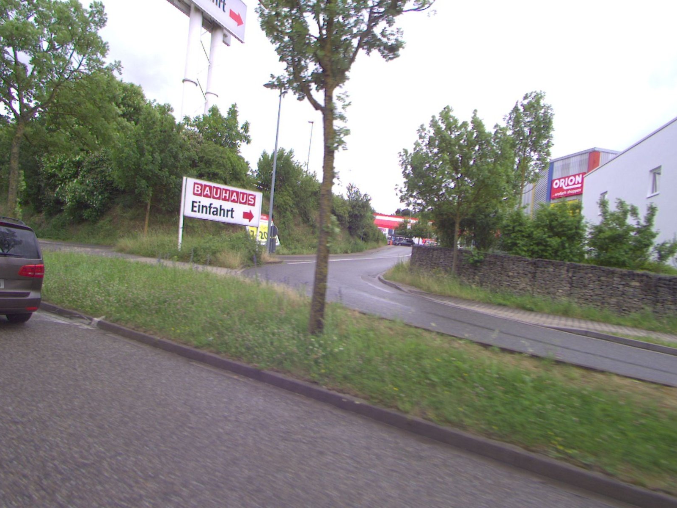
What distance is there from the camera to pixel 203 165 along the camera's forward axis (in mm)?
28268

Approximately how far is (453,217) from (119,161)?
17.8 metres

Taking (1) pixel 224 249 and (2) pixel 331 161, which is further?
(1) pixel 224 249

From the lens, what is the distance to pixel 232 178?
30530mm

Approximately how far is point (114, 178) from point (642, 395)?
24560 millimetres

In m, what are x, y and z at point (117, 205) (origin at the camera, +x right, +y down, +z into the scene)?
(-14.30, -3.05, 26.38)

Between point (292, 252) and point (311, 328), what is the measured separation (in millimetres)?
27217

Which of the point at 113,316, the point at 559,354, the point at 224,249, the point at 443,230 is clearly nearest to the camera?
the point at 559,354

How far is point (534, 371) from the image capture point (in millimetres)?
4993

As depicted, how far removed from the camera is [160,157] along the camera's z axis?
2373cm

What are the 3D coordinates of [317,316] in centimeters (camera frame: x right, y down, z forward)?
(-31, 88, 601)

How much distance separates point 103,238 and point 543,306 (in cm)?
2417

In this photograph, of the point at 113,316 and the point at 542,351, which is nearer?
the point at 542,351

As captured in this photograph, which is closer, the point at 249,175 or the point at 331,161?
the point at 331,161

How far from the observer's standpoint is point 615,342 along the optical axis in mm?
8362

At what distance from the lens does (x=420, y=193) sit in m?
14.4

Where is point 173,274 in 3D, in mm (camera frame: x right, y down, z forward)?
(-4055, 490, 10044)

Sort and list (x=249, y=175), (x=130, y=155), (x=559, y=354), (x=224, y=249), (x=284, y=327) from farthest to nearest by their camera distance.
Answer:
1. (x=249, y=175)
2. (x=130, y=155)
3. (x=224, y=249)
4. (x=284, y=327)
5. (x=559, y=354)

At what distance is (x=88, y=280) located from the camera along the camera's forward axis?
8.93m

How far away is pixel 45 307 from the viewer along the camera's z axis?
18.4 ft

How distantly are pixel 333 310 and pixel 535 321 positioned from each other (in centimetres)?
545

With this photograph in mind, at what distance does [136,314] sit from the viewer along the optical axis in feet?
23.2

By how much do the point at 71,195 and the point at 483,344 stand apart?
90.0 feet
